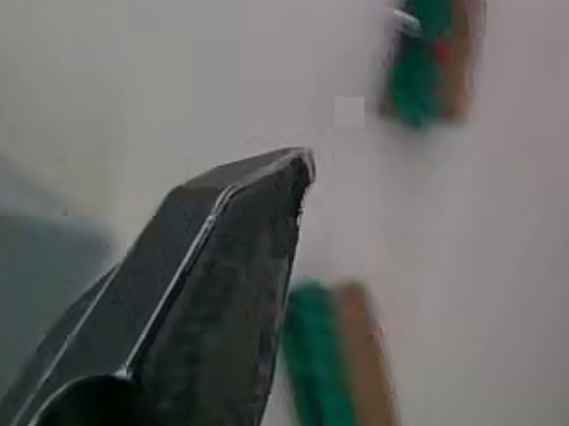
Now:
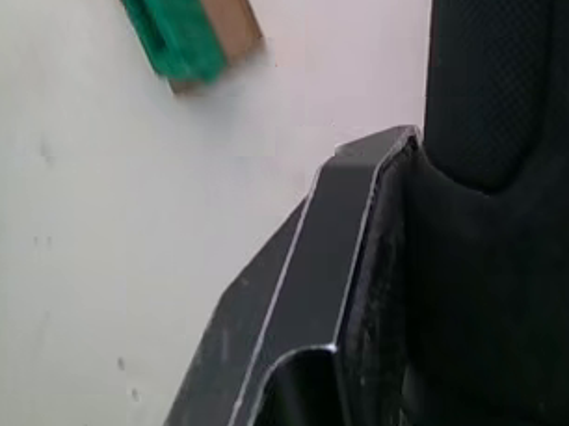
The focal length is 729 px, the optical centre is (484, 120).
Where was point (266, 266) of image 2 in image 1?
on the gripper
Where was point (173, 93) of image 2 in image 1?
out of view
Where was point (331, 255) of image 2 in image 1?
out of view
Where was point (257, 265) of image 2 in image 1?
on the gripper
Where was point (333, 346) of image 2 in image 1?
out of view
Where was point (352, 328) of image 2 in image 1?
on the gripper
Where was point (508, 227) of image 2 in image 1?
out of view
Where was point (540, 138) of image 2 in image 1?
out of view
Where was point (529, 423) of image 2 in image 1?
out of view
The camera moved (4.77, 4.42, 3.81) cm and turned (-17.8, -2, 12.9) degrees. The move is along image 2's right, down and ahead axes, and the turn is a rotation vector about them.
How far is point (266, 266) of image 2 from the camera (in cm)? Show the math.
Same point in image 1: it moves with the camera, so can't triangulate
Depth by eye ≈ 6.6 cm
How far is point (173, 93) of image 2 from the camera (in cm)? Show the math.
Same point in image 1: out of view, so can't triangulate
Depth by eye ≈ 17.4 cm
